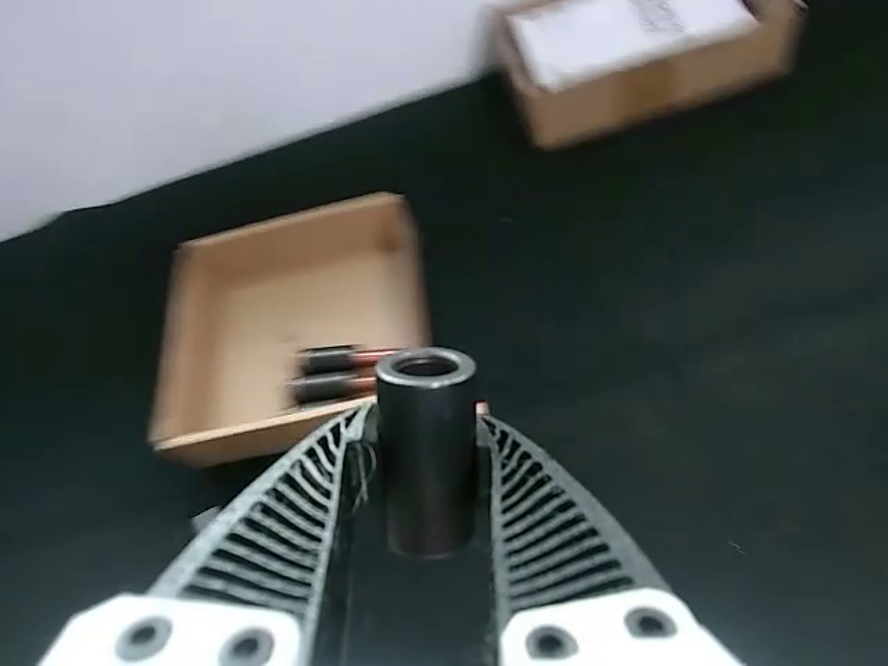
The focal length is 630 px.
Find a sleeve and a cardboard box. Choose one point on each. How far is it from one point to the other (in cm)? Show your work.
Sleeve: pixel (426, 479), depth ≈ 12.1 cm
Cardboard box: pixel (265, 312), depth ≈ 46.6 cm
Difference in the image plane ≈ 13.1 cm
Depth difference = 46.6 − 12.1 = 34.5 cm
Total distance = √(difference in the image plane² + depth difference²) = √(13.1² + 34.5²) = 36.9 cm
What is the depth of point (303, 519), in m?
0.099
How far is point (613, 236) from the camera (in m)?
0.416
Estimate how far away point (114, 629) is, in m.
0.074
